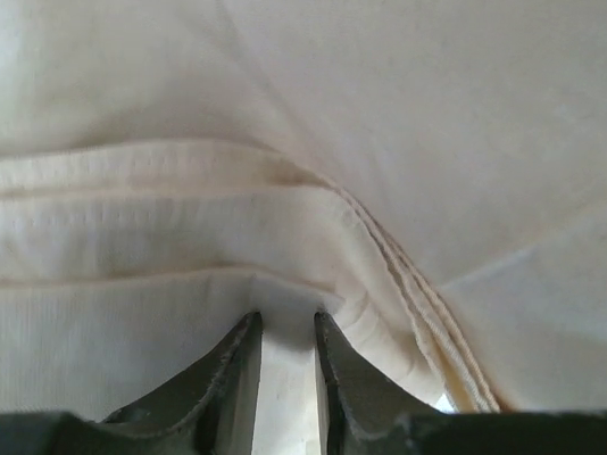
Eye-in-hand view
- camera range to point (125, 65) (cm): 13.4
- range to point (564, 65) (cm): 17.6
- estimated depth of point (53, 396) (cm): 13.7
